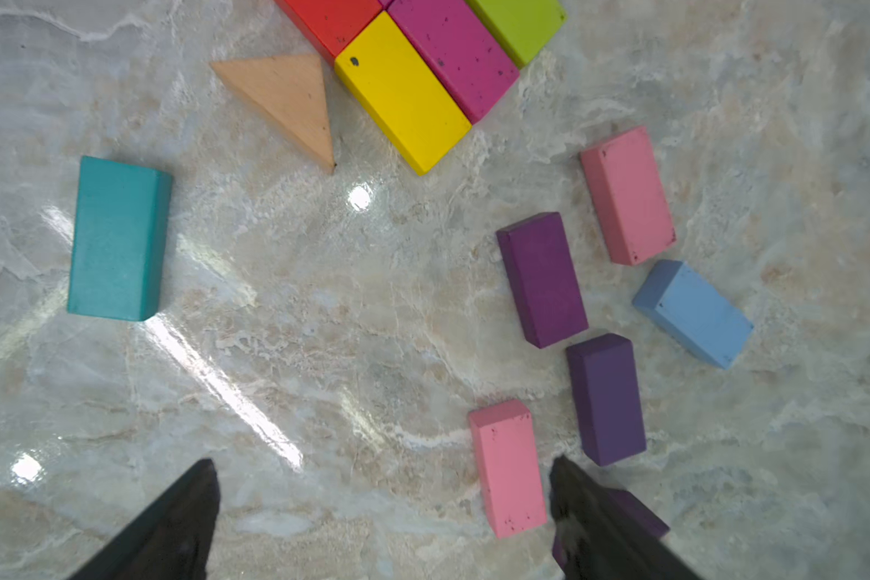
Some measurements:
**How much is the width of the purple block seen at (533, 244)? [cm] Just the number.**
3.3

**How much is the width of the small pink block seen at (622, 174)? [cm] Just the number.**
3.5

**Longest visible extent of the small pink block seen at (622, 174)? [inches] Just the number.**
2.4

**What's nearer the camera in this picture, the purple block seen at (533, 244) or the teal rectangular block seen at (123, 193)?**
teal rectangular block

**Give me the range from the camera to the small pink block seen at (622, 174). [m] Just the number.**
0.187

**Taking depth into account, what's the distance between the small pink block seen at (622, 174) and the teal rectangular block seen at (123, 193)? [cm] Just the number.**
22.8

